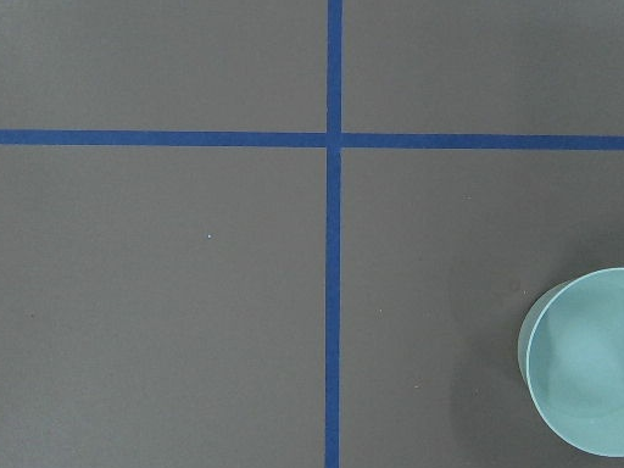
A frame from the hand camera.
please estimate depth for the spot at pixel [133, 33]
I need it in mm. No need to be exact. Digits only.
392
what is distance of the green bowl located at [614, 360] to the camera
I need it in mm. No need to be exact. Digits only.
400
What's the distance from my viewpoint to the spot at pixel [562, 128] (mm)? No need to be exact. Digits only.
399
What is the depth value of the spot at pixel [388, 81] (mm)? No need to be exact. Digits only.
396
